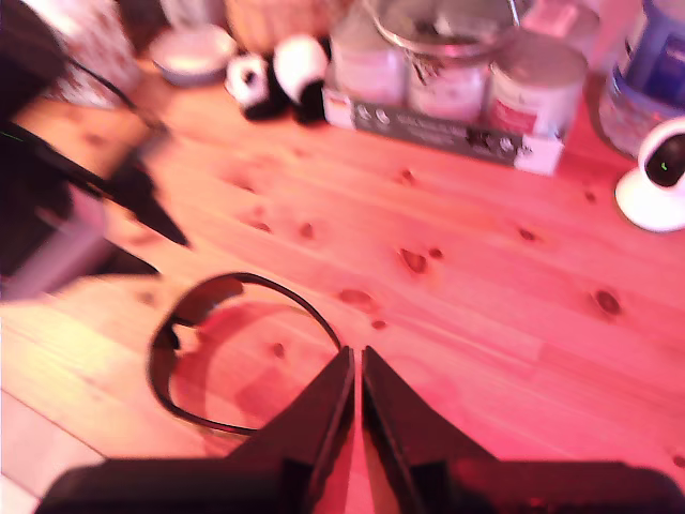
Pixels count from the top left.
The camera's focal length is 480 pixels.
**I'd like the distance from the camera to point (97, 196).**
31.6 cm or so.

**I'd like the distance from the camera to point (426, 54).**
56.5 cm or so.

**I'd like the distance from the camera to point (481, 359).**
46.1 cm or so.

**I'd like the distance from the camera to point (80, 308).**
51.3 cm or so.

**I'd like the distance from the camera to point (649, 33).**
51.6 cm or so.

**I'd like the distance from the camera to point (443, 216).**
56.9 cm or so.

